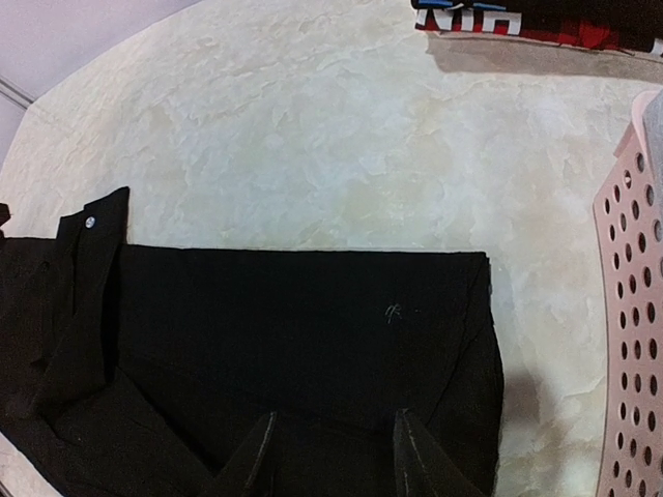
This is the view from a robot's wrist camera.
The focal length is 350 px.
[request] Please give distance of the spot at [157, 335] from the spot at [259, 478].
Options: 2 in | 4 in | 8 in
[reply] 8 in
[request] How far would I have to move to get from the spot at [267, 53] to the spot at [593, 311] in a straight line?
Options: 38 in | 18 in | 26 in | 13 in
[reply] 13 in
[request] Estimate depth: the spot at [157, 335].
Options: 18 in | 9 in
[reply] 9 in
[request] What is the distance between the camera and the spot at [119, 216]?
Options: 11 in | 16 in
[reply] 11 in
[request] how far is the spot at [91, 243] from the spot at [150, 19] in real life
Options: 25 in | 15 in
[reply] 15 in
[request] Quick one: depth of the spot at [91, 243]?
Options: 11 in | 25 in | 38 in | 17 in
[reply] 11 in
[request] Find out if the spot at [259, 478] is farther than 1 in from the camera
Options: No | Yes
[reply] Yes
